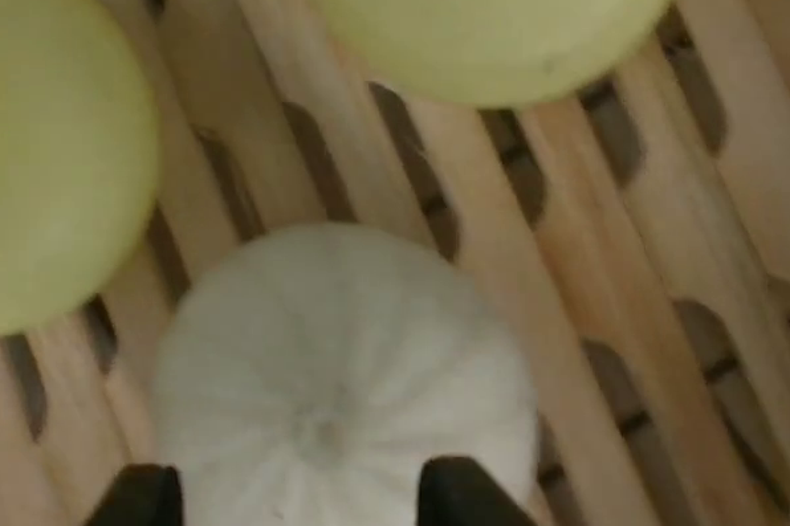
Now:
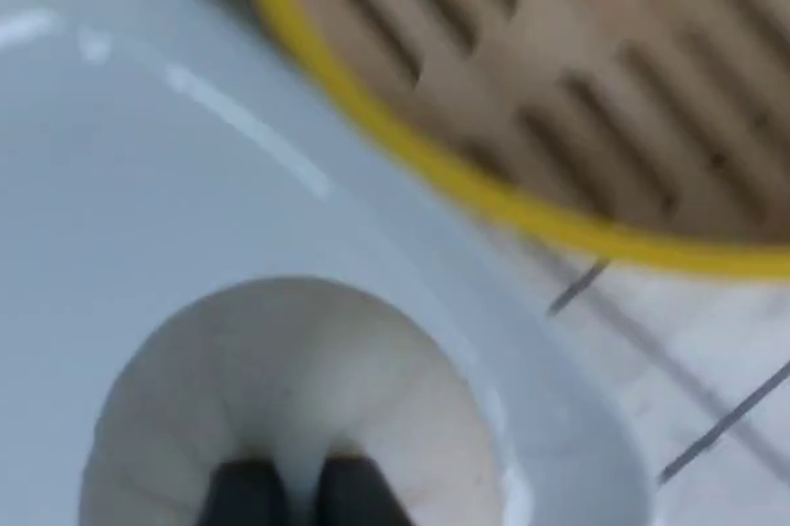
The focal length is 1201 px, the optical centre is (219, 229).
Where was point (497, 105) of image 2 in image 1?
out of view
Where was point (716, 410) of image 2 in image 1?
out of view
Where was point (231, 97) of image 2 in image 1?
out of view
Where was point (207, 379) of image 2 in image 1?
out of view
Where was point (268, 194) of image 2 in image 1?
out of view
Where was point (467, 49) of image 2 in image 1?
out of view
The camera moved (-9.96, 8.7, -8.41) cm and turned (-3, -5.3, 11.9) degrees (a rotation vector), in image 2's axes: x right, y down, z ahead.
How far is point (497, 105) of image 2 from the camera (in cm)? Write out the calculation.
Same point in image 1: out of view, so can't triangulate
Estimated depth ≈ 28.0 cm
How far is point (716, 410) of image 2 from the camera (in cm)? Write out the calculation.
Same point in image 1: out of view, so can't triangulate
Estimated depth ≈ 28.8 cm
